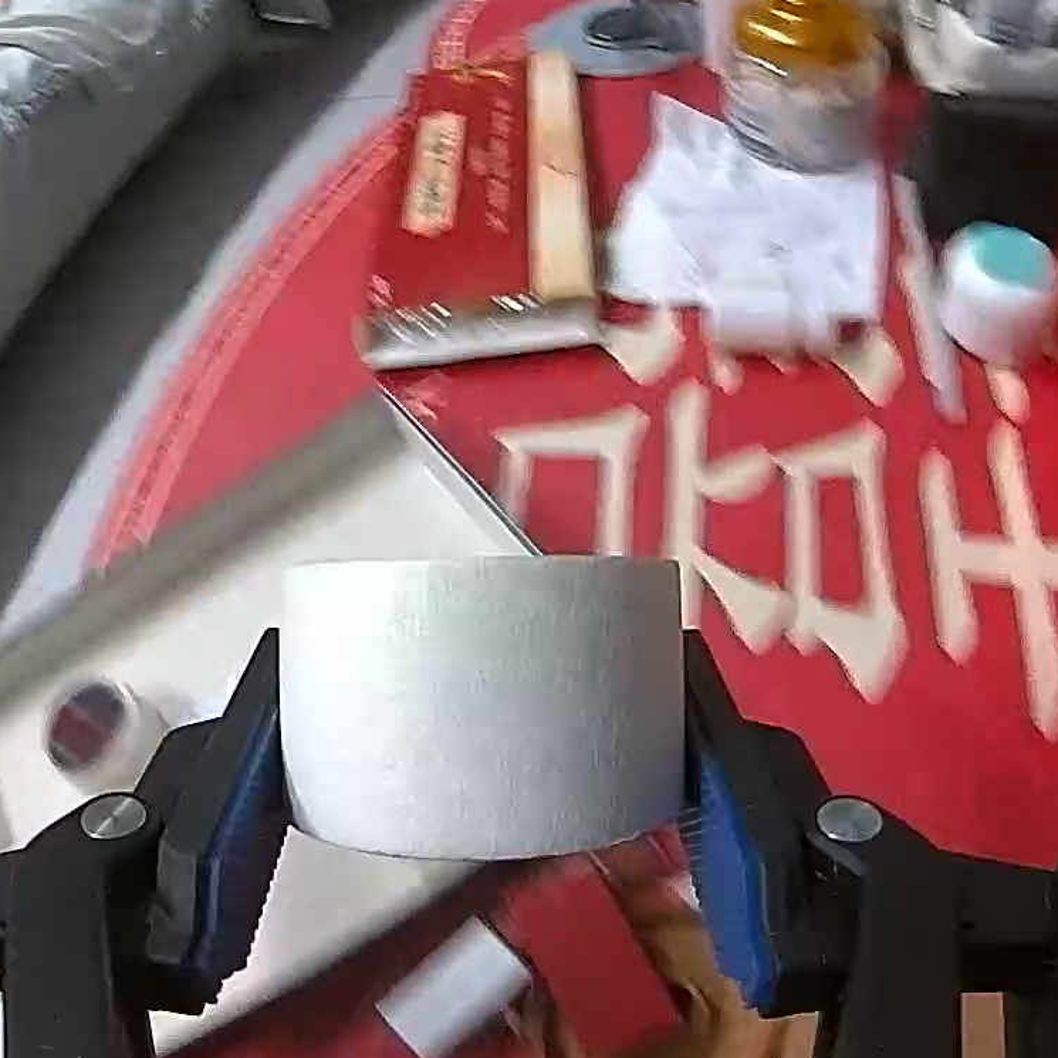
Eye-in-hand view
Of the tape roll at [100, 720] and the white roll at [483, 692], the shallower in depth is the white roll.
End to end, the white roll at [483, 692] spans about 4.3 cm.
